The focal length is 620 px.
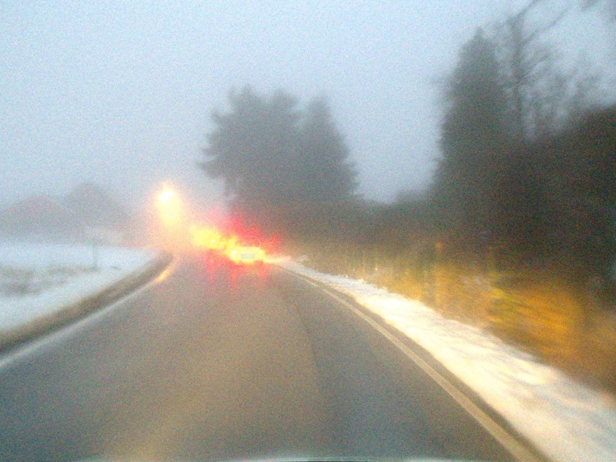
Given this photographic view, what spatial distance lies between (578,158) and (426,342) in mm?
3192

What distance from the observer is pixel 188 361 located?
7.38m

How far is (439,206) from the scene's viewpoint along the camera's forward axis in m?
13.9

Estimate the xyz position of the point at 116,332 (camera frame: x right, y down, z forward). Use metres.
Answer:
(-2.94, 1.49, 9.64)

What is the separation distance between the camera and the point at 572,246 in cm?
637

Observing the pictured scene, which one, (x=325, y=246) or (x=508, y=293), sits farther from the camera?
(x=325, y=246)

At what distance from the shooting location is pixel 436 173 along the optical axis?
1293 centimetres

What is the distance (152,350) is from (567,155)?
18.3 ft

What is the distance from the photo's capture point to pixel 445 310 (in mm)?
11677

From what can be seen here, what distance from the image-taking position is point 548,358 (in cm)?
723

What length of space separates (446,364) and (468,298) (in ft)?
11.2

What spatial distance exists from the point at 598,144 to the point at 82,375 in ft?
18.5

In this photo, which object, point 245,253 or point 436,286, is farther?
point 245,253

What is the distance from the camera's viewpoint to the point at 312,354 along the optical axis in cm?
772

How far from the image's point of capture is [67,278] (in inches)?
744

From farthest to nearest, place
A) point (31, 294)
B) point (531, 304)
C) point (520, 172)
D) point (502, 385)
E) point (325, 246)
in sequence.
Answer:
point (325, 246)
point (31, 294)
point (520, 172)
point (531, 304)
point (502, 385)

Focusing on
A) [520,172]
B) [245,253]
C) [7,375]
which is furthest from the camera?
[245,253]

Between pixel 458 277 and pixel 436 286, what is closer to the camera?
pixel 458 277

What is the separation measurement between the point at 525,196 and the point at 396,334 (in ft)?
8.62

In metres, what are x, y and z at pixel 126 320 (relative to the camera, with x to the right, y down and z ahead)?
(-3.12, 1.47, 10.80)

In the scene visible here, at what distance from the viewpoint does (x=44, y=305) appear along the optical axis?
41.9ft

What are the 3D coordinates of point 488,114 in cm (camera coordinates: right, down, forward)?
(396, -242, 1349)

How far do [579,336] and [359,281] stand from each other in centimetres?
1216
